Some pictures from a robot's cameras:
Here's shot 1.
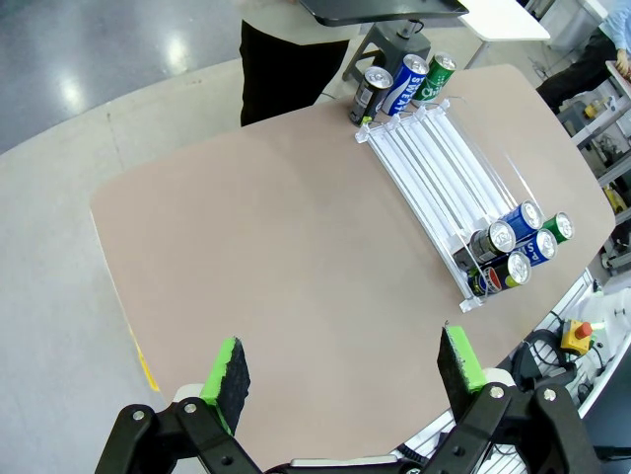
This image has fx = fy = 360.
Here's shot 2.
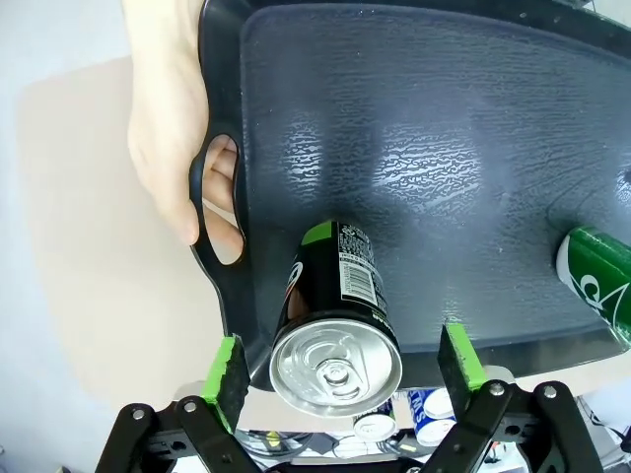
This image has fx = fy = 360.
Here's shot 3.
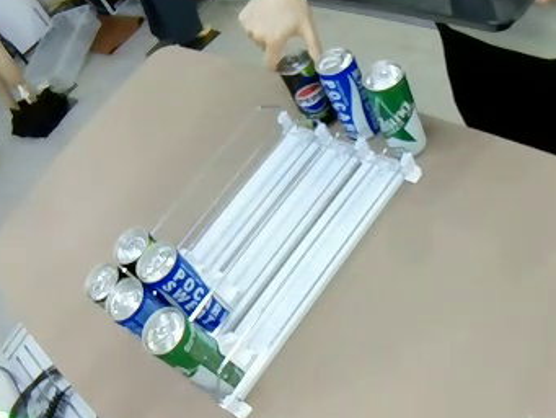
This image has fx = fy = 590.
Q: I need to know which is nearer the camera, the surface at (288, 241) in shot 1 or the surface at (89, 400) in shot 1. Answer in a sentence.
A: Between the surface at (288, 241) in shot 1 and the surface at (89, 400) in shot 1, the one more in the foreground is the surface at (288, 241) in shot 1.
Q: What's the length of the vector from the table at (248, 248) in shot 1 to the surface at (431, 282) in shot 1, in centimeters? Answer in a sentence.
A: The vector from the table at (248, 248) in shot 1 to the surface at (431, 282) in shot 1 has a length of 31.2 centimetres.
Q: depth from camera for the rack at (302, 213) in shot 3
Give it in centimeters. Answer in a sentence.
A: The photo places the rack at (302, 213) in shot 3 at a depth of 77.9 centimetres.
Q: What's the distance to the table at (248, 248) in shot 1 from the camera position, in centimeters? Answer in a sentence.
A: Along the camera's viewing axis, the table at (248, 248) in shot 1 is 54.1 centimetres out.
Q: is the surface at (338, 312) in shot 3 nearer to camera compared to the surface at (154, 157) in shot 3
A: yes
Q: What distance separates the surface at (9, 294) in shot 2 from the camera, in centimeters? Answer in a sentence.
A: The distance from the camera to the surface at (9, 294) in shot 2 comes out to 61.9 centimetres.
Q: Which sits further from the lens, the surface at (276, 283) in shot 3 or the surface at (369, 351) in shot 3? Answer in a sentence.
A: In terms of distance to the camera, between the surface at (369, 351) in shot 3 and the surface at (276, 283) in shot 3 the larger belongs to the surface at (276, 283) in shot 3.
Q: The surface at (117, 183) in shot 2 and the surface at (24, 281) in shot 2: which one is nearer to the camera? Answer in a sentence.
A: In the depth comparison of the surface at (117, 183) in shot 2 and the surface at (24, 281) in shot 2, the closer one is the surface at (117, 183) in shot 2.
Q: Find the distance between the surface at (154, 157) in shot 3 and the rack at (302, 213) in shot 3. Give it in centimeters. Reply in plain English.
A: Straight-line distance, the surface at (154, 157) in shot 3 to the rack at (302, 213) in shot 3: 34.9 centimetres.
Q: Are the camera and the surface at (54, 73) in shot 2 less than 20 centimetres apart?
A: no
